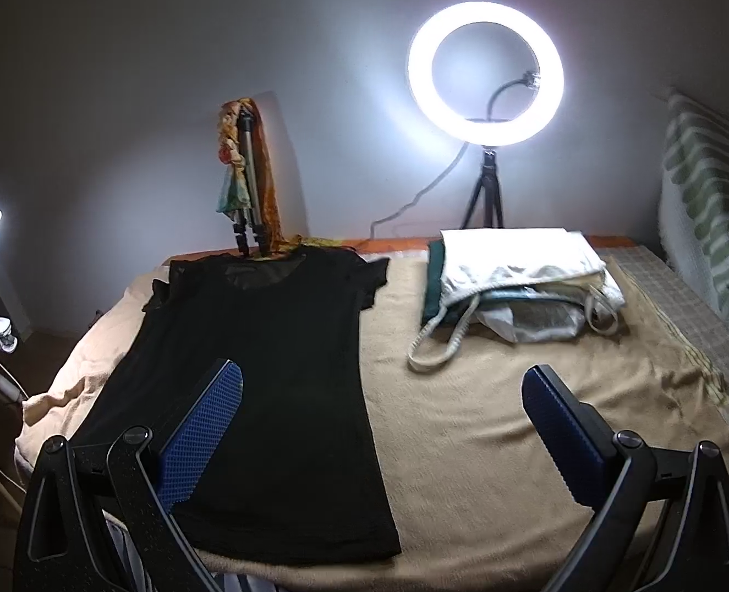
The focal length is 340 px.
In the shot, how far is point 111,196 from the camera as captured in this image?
687 millimetres

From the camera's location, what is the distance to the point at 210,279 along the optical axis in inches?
23.94

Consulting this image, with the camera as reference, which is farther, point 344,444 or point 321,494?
point 344,444

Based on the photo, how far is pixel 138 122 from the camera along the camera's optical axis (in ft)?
1.910

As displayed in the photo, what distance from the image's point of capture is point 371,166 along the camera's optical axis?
0.624m

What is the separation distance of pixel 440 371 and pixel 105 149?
910mm

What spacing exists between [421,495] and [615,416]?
0.717ft

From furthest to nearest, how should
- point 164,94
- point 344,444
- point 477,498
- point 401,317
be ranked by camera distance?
1. point 164,94
2. point 401,317
3. point 344,444
4. point 477,498

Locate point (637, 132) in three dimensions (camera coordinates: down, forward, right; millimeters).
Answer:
(-352, 502, 610)

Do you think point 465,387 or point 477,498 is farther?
point 465,387

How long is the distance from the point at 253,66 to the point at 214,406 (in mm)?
664

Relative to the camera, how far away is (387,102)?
552mm

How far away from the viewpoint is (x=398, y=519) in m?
0.237

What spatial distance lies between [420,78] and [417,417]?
501 mm

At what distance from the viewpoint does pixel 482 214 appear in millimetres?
640

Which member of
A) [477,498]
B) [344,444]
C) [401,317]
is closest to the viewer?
[477,498]

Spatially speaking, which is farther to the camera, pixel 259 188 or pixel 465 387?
pixel 259 188

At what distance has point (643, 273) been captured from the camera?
1.604ft

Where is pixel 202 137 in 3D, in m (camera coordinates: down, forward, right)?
(-0.330, 0.607, -0.353)

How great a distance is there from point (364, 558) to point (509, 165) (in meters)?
0.675

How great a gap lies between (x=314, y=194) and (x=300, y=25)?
35.3 centimetres

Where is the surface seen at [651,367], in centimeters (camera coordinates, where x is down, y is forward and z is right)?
(9.9, 30.0, 35.3)

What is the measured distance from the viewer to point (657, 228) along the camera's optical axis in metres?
0.618
